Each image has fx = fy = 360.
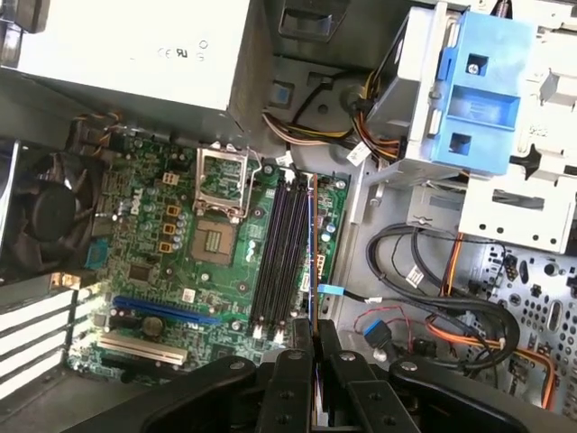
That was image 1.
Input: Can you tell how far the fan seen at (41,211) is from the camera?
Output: 24.6 centimetres
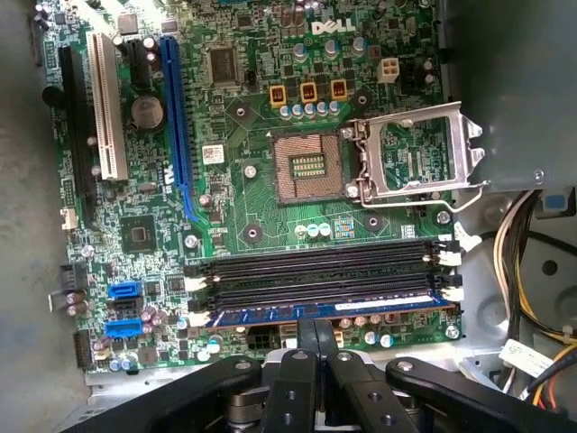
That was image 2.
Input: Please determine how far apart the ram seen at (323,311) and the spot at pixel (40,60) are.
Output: 23.3 centimetres
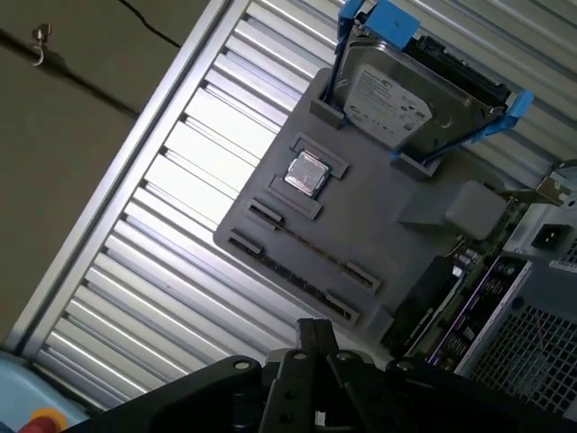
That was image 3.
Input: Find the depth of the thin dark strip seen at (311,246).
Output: 34.9 centimetres
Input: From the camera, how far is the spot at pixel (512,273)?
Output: 31.1 centimetres
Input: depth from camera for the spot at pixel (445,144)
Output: 26.6 centimetres
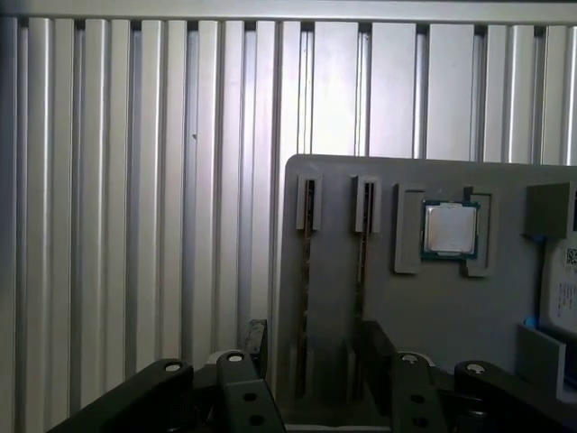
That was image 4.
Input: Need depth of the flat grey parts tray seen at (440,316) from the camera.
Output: 23.7 centimetres
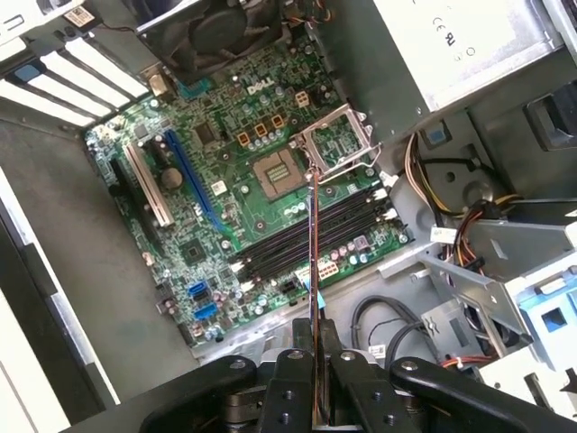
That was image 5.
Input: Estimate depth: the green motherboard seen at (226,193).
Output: 35.0 centimetres
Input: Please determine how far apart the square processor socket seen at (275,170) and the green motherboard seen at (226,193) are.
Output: 5.3 centimetres
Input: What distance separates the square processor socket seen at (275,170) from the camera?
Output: 34.6 centimetres
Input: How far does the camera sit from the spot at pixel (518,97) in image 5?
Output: 27.1 centimetres
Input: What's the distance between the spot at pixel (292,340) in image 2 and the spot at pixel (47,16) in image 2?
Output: 25.1 centimetres
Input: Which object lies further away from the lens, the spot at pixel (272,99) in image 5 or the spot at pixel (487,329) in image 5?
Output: the spot at pixel (272,99) in image 5
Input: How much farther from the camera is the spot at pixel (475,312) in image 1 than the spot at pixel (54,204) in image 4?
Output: 6.4 centimetres
